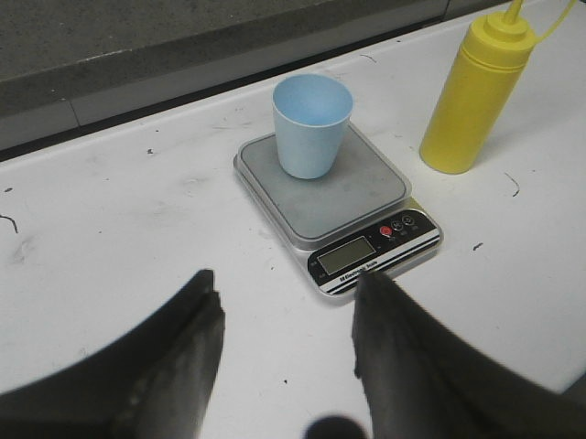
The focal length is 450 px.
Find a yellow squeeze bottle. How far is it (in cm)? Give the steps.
Location: (499, 41)
Endpoints: (457, 55), (511, 89)
Size in pixels = sqrt((511 - 457)^2 + (89 - 55)^2) = 64 px
Physical size ≈ 6.2 cm
Distance from the camera = focal length * physical size / size in pixels = 450 * 6.2 / 64 = 43.6 cm
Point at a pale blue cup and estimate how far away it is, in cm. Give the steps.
Location: (312, 104)
Endpoints: (313, 74), (313, 177)
Size in pixels = 177 - 74 = 103 px
Physical size ≈ 9.9 cm
Distance from the camera = focal length * physical size / size in pixels = 450 * 9.9 / 103 = 43.3 cm
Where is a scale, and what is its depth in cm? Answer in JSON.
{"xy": [349, 221], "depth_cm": 42.7}
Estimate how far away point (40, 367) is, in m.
0.361
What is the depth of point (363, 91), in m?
0.619
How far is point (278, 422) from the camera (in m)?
0.345
